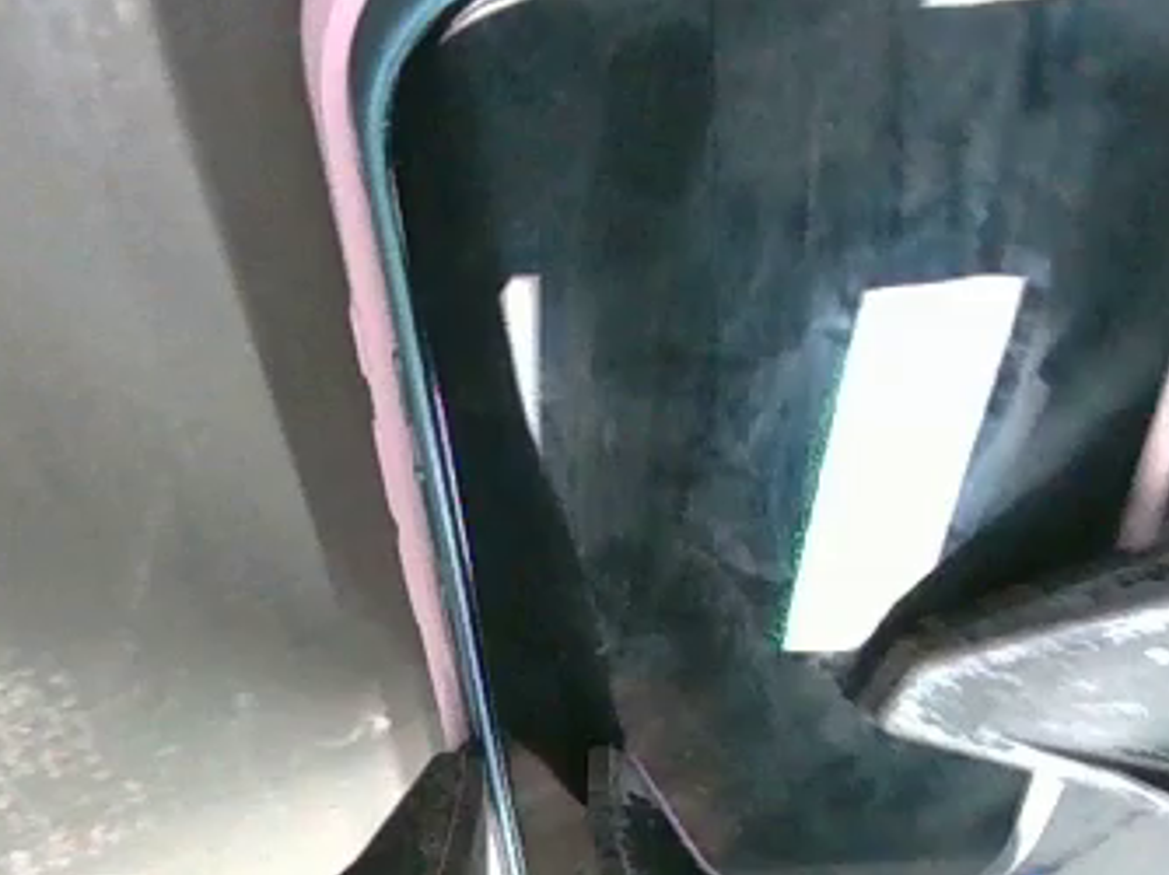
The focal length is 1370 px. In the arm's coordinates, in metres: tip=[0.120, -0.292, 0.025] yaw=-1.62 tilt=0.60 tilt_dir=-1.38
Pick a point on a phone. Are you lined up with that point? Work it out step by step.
Phone: pixel (796, 127)
Spot straight below the gripper: (537, 787)
Offset right in the image ≈ 0.017 m
Offset up in the image ≈ 0.073 m
Image right, in the arm's axes = (cos(yaw), sin(yaw)) = (cos(-1.62), sin(-1.62)) = (-0.049, -0.999)
Image up, in the arm's axes = (-sin(yaw), cos(yaw)) = (0.999, -0.049)
Move = offset right * image right + offset up * image up = 0.017 * (-0.049, -0.999) + 0.073 * (0.999, -0.049) = (0.072, -0.021) m
New position = tip + move = (0.120, -0.292) + (0.072, -0.021) = (0.192, -0.313) m
Distance to move = sqrt(0.072^2 + (-0.021)^2) = 0.075 m
Lined up (within 0.02 m)? 0.075 >= 0.02, so no
